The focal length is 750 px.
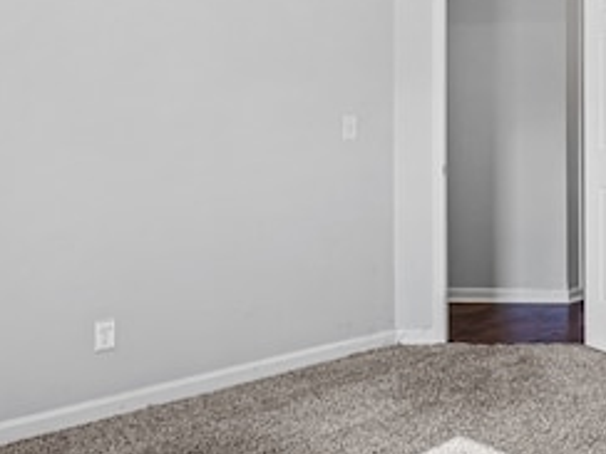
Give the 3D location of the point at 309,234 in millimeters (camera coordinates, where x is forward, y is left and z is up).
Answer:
(3720, -54, -27)

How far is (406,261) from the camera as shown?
398cm

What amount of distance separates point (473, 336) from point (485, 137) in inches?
61.4

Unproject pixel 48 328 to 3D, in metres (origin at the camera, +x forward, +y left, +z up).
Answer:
(3.11, 0.91, -0.36)

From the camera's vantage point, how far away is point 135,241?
10.7 ft

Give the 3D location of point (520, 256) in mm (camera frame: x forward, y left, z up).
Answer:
(4988, -1502, -206)

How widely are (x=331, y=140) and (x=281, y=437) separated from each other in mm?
1487

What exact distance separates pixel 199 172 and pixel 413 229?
3.93 feet

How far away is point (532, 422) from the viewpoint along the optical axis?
9.19 ft

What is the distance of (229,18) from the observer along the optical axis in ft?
11.1

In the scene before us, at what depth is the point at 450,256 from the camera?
5185 mm

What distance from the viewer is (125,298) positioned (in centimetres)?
326

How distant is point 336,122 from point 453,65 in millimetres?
1715

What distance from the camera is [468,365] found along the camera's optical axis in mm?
3548

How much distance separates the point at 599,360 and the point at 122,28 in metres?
2.61

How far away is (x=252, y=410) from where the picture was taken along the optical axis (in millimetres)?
3195

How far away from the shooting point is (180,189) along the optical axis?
3338mm

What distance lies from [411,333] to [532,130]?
1.82 meters
